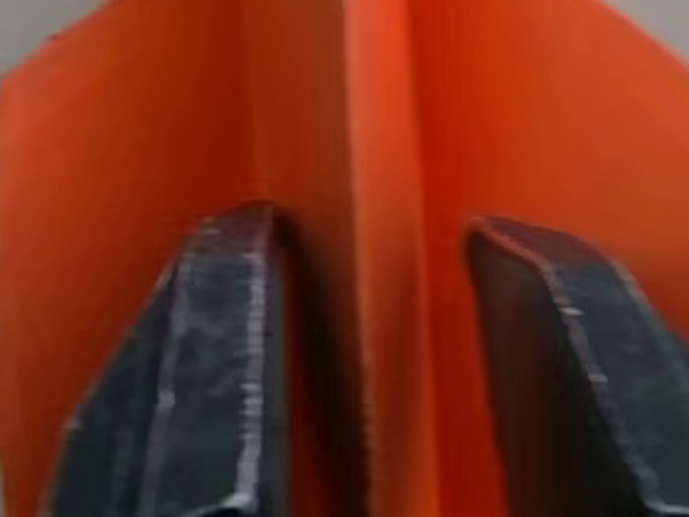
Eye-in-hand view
Query: am i right that the point at <20, 232> is further from camera than the point at <220, 368>
Result: Yes
Query: am i right that the point at <247, 407> is further from camera than the point at <8, 331>
Result: No
Query: am i right that the point at <633, 87> is further from camera than the point at <658, 466>
Result: Yes
